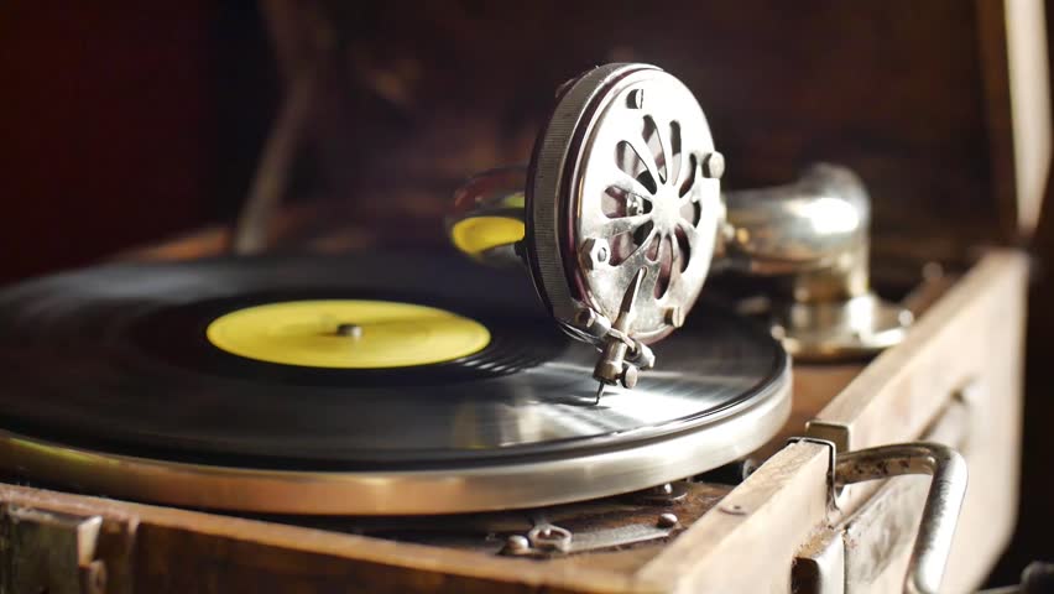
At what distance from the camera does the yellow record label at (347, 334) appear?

0.529 m

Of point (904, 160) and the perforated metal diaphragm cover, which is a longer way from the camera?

Point (904, 160)

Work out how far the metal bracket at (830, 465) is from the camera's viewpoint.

0.457 m

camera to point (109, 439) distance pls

0.438 m

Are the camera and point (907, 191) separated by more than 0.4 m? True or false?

True

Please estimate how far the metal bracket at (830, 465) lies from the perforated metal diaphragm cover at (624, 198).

0.074 m

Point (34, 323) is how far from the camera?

0.523 m

